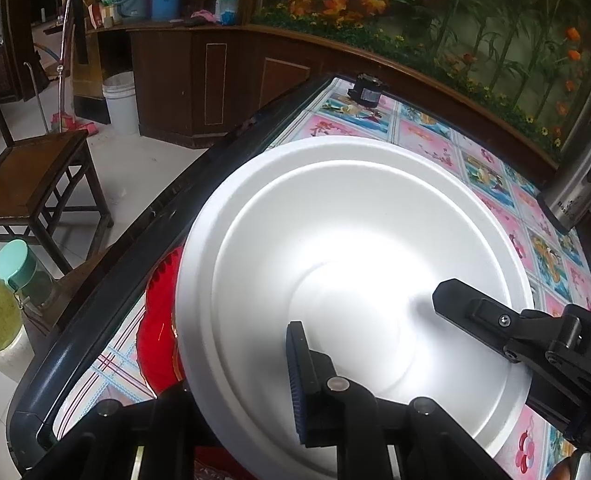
<question>Identify whichever of the spot at pixel (49,412) and the spot at pixel (429,93) lies farther from the camera.</question>
<answer>spot at pixel (429,93)</answer>
<question>How far into the scene is the spot at pixel (350,223), counting from the camera? Report lengths in cm. Leave out the unit.</question>
<answer>14.2</answer>
<question>How far away from the viewer does the spot at pixel (199,367) sit? Report lengths in cm. Leave out the unit.</question>
<answer>6.8</answer>
<question>How far from the spot at pixel (429,93) is the spot at pixel (49,412)? Report lengths in cm. Leave out the unit.</question>
<answer>138.1</answer>
